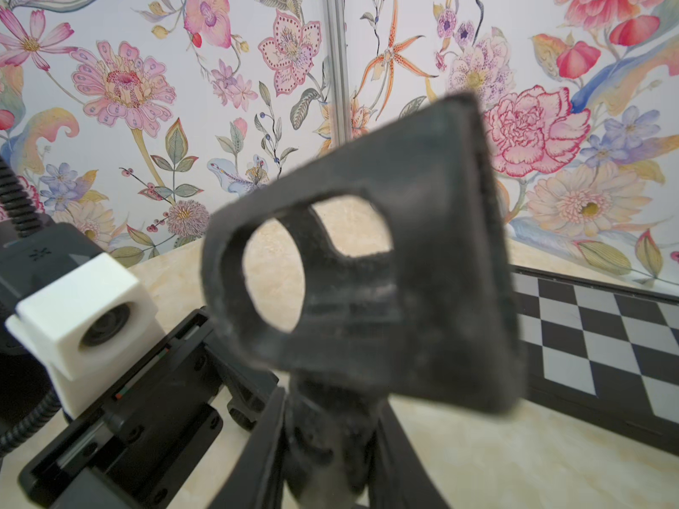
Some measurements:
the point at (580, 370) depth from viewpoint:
10.9 inches
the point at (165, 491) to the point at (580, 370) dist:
13.3 inches
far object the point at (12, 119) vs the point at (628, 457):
The point at (12, 119)
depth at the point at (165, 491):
5.7 inches
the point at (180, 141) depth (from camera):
21.9 inches
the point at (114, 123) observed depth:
19.2 inches
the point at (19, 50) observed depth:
15.5 inches
